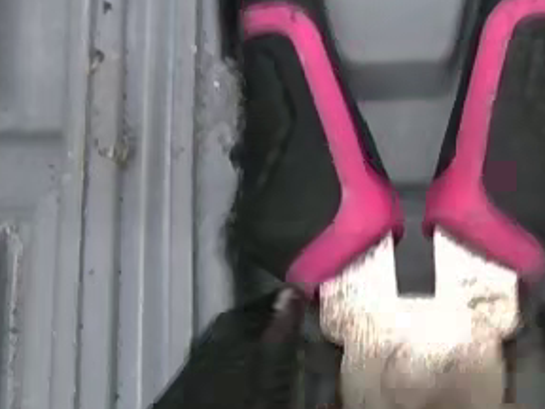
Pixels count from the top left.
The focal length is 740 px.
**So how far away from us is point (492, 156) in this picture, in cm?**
9.4

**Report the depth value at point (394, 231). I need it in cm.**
9.8

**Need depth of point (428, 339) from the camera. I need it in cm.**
8.6

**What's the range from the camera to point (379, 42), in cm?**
12.6

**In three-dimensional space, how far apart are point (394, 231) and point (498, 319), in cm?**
1.9

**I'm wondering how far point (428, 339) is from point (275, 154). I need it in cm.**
3.4

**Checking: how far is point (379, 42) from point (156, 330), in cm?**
6.1

